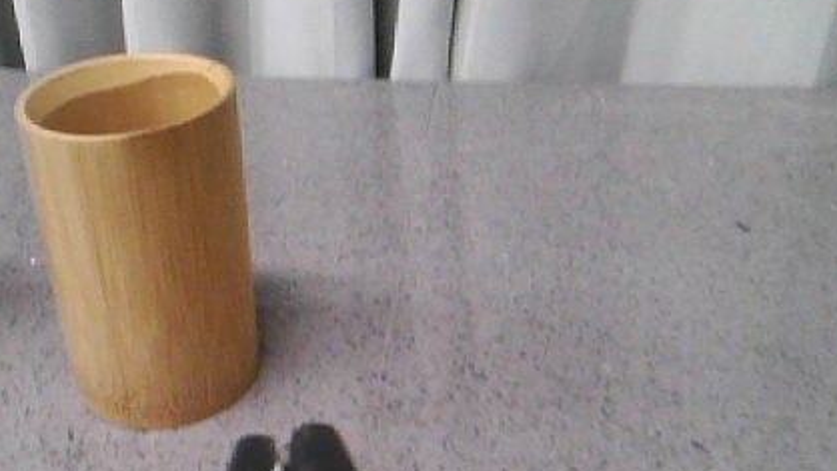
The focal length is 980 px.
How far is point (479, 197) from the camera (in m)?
0.55
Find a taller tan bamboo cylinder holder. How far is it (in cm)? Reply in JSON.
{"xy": [133, 139], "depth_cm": 32.8}
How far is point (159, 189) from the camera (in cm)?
34.0
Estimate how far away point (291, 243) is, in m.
0.51
